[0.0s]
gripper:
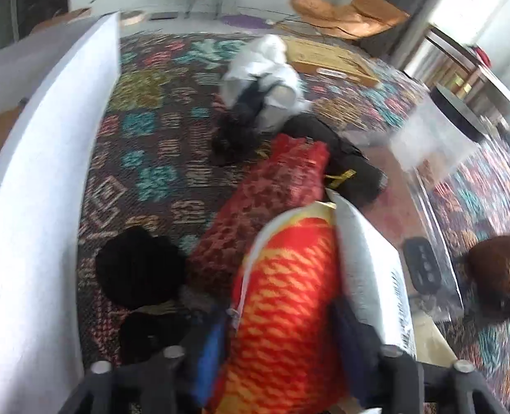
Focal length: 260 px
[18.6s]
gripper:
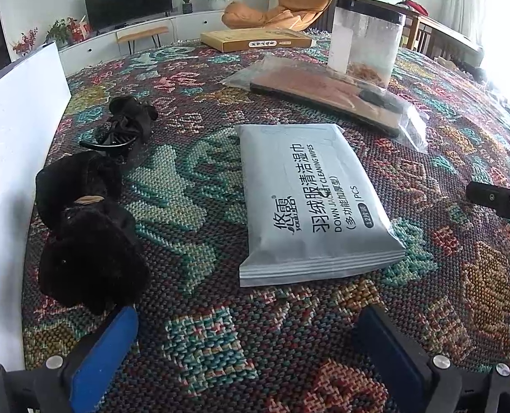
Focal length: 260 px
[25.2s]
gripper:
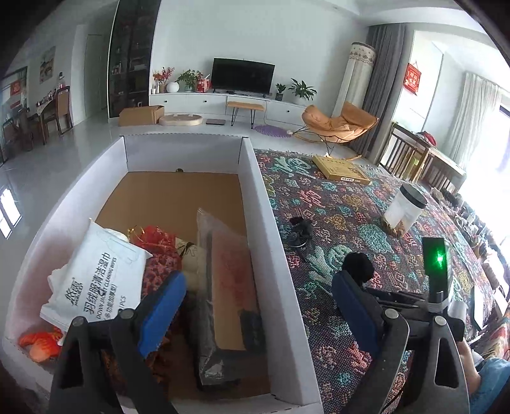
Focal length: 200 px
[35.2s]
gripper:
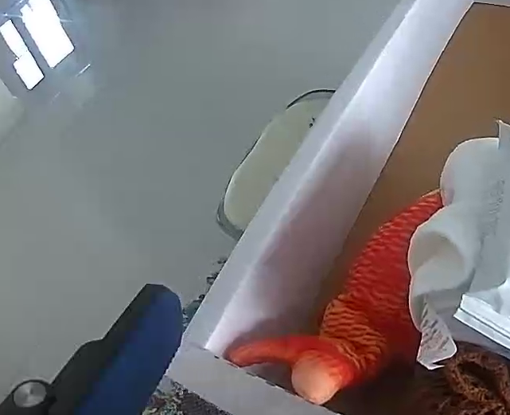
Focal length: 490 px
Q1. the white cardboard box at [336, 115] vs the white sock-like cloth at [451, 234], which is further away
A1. white cardboard box

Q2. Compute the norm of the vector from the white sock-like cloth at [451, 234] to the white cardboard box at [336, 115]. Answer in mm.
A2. 121

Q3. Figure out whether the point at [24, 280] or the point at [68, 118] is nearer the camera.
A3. point at [24, 280]

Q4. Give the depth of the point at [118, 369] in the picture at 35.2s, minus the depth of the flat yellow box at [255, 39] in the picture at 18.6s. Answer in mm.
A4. -308

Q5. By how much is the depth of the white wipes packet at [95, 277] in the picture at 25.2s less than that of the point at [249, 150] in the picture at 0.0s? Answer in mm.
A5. 116

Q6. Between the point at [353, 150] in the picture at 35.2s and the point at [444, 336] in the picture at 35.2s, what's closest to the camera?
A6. point at [444, 336] in the picture at 35.2s

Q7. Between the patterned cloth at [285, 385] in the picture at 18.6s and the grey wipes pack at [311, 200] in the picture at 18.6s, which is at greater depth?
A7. grey wipes pack

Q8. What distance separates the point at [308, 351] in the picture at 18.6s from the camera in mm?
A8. 97

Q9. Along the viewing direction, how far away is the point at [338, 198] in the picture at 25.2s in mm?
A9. 498

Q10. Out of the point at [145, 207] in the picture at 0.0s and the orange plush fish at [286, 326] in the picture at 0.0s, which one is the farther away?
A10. point at [145, 207] in the picture at 0.0s

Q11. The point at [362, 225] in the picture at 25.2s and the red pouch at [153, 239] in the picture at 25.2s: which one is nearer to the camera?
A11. red pouch at [153, 239] in the picture at 25.2s

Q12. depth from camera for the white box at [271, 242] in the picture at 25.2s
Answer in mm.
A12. 206

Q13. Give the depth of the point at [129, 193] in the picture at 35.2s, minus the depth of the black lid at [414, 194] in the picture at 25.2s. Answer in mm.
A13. 1060

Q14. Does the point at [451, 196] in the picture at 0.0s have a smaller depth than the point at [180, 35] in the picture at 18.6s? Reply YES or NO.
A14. YES

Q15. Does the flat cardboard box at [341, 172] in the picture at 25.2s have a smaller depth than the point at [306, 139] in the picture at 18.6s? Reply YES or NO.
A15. NO

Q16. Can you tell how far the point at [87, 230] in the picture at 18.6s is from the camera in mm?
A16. 86

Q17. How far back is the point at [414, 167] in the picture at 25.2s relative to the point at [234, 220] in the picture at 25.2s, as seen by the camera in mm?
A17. 1427

